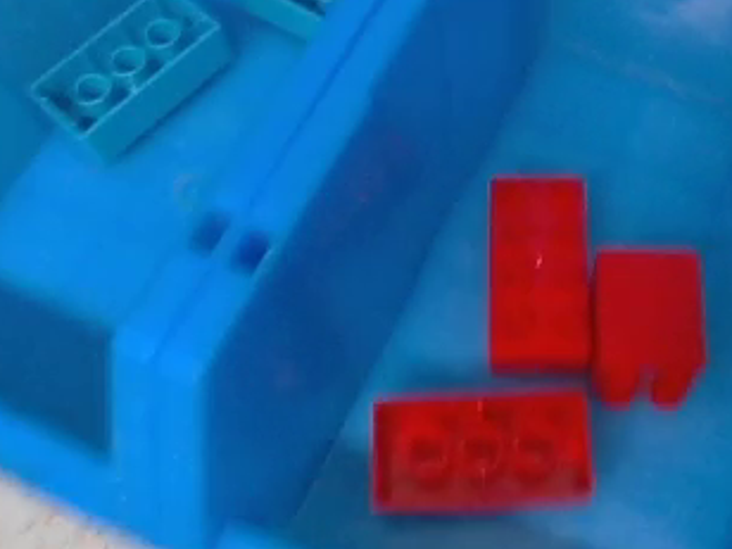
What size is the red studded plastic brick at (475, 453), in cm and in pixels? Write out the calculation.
True span ~ 6.4 cm
Edge pixels: (374, 459), (589, 447)
Span in pixels = sqrt((589 - 374)**2 + (459 - 447)**2) = 215 px
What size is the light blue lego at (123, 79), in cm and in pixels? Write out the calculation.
True span ~ 6.6 cm
Edge pixels: (64, 129), (205, 12)
Span in pixels = sqrt((205 - 64)**2 + (129 - 12)**2) = 183 px
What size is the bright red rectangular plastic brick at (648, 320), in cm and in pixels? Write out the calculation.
True span ~ 4.8 cm
Edge pixels: (648, 250), (648, 393)
Span in pixels = 393 - 250 = 143 px
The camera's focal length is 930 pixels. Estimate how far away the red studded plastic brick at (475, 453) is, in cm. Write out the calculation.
Depth = focal length * true span / span in pixels = 930 * 6.4 / 215 = 27.7 cm
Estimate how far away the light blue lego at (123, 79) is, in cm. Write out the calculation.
Depth = focal length * true span / span in pixels = 930 * 6.6 / 183 = 33.5 cm
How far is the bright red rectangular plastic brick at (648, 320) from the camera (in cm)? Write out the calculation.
Depth = focal length * true span / span in pixels = 930 * 4.8 / 143 = 31.2 cm
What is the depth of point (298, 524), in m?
0.29
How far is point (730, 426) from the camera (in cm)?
29.9
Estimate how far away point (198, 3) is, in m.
0.36
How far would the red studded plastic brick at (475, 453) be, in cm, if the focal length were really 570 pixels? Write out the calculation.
Depth = focal length * true span / span in pixels = 570 * 6.4 / 215 = 17.0 cm
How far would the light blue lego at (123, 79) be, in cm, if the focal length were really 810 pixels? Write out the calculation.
Depth = focal length * true span / span in pixels = 810 * 6.6 / 183 = 29.2 cm
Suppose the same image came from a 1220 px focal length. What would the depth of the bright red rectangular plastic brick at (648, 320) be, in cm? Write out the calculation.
Depth = focal length * true span / span in pixels = 1220 * 4.8 / 143 = 41.0 cm
